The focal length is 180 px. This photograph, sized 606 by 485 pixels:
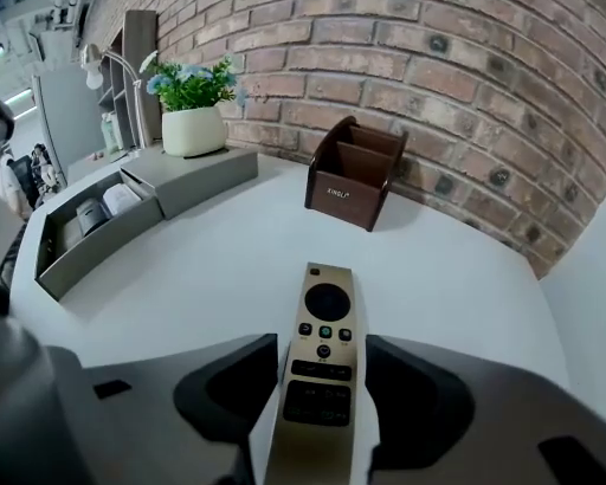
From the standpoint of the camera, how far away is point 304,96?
0.319m

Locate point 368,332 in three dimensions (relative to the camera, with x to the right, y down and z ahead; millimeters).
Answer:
(52, 73, 129)

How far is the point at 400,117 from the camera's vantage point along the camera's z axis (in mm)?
256

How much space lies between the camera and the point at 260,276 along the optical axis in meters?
0.164

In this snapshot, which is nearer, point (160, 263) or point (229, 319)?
point (229, 319)

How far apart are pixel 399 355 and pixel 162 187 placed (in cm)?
27.9

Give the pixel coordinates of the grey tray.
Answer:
(100, 256)

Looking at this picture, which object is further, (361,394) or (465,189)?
(465,189)

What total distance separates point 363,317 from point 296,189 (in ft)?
0.762

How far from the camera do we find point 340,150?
22.9 cm

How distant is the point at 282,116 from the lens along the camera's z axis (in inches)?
14.51

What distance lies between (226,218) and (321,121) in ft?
0.920

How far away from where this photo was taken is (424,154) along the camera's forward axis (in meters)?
0.267

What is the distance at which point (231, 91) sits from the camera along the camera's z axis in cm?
24.7

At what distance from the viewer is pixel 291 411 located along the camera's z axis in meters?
0.071

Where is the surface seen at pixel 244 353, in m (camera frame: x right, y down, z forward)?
(-0.026, 0.048, 0.069)

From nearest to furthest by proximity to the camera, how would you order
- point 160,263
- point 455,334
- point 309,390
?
point 309,390, point 455,334, point 160,263

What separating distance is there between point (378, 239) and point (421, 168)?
0.195m
